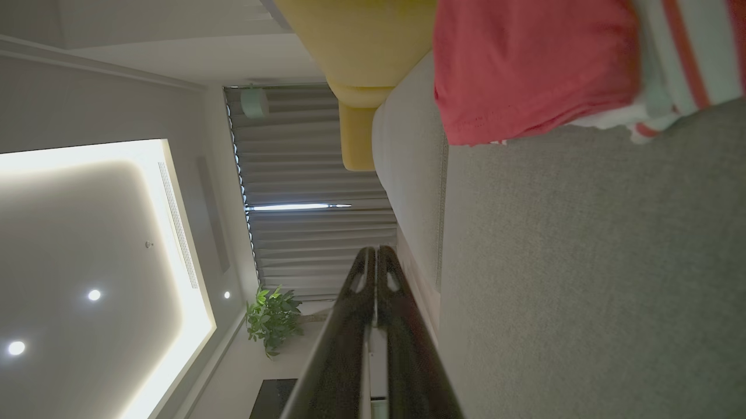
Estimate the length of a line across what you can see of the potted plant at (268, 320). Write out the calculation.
Real span: about 68.6 cm
Endpoints: (248, 337), (295, 299)
Span in pixels = sqrt((295 - 248)^2 + (337 - 299)^2) = 60 px
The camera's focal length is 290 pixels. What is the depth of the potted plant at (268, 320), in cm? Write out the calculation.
Distance from the camera = focal length * real span / span in pixels = 290 * 68.6 / 60 = 331.6 cm
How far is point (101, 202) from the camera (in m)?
2.12
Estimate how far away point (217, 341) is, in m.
3.43
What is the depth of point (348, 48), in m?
0.70
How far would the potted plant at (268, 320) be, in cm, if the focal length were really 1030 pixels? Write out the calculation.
Distance from the camera = focal length * real span / span in pixels = 1030 * 68.6 / 60 = 1177.6 cm
